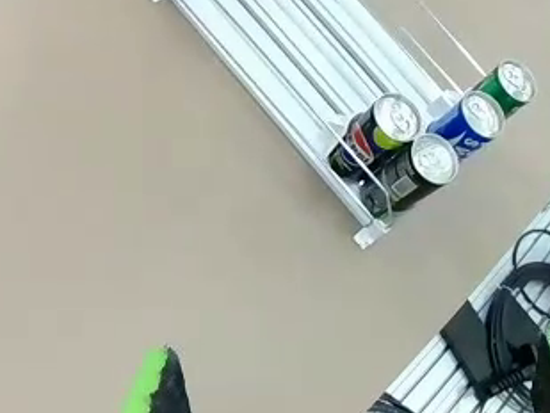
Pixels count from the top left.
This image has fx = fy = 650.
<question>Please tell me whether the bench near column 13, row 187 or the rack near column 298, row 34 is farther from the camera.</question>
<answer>rack</answer>
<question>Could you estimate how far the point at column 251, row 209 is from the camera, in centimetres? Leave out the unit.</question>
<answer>65.5</answer>
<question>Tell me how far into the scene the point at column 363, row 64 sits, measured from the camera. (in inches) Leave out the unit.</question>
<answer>29.9</answer>
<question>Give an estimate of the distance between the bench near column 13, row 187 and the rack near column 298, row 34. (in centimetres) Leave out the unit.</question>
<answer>37.0</answer>
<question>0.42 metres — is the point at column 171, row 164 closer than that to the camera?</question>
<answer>No.</answer>
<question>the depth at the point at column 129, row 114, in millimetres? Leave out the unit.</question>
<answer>645</answer>
